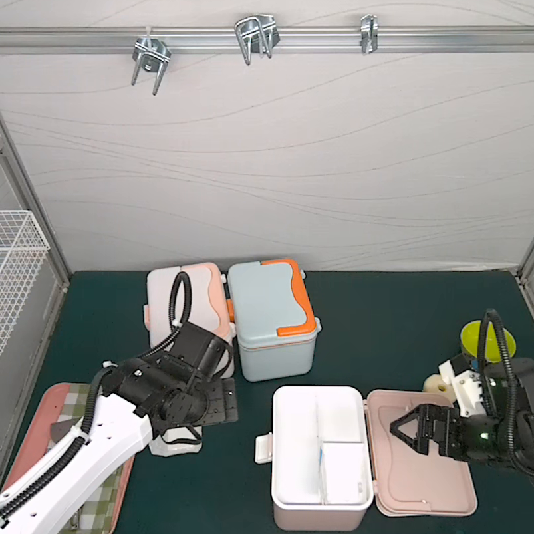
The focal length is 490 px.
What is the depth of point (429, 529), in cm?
84.3
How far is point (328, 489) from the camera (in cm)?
77.8
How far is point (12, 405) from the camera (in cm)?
104.3
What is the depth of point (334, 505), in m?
0.760
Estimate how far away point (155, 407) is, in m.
0.519
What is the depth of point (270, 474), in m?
0.771
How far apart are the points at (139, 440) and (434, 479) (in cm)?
51.9
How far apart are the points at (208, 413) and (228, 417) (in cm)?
3.3
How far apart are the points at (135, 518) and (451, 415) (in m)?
0.566
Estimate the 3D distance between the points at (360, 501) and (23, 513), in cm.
49.8
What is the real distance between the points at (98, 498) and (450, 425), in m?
0.619
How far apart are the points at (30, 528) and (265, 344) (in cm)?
53.7
